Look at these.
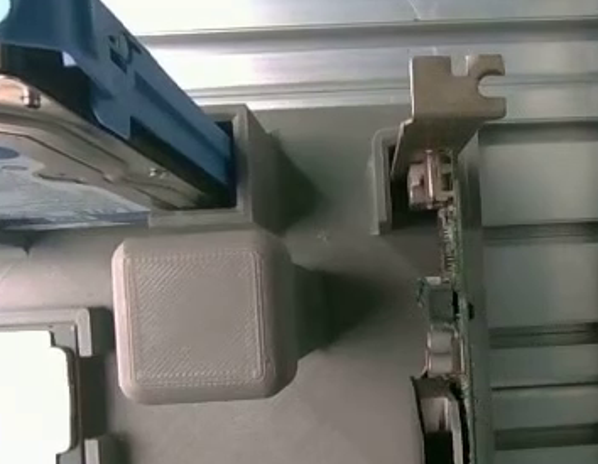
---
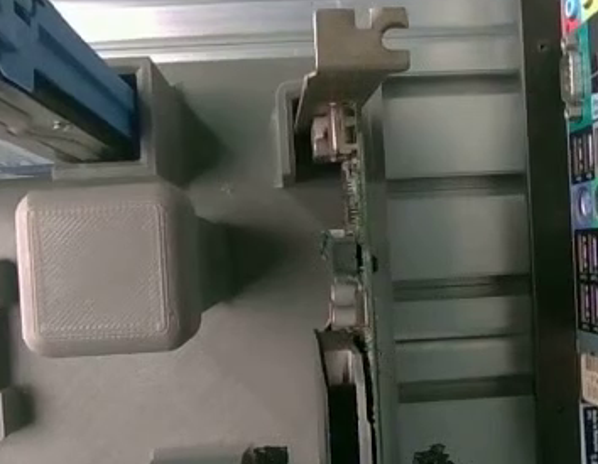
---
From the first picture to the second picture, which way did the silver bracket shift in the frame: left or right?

left

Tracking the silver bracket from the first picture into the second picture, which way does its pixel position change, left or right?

left

